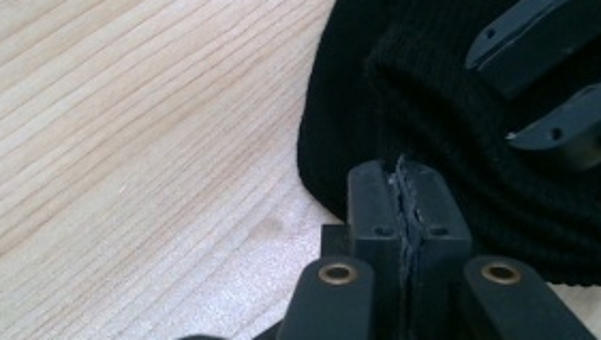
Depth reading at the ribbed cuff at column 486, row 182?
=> Roughly 11.0 cm
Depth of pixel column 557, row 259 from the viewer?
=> Roughly 11.0 cm
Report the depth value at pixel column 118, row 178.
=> Roughly 15.4 cm
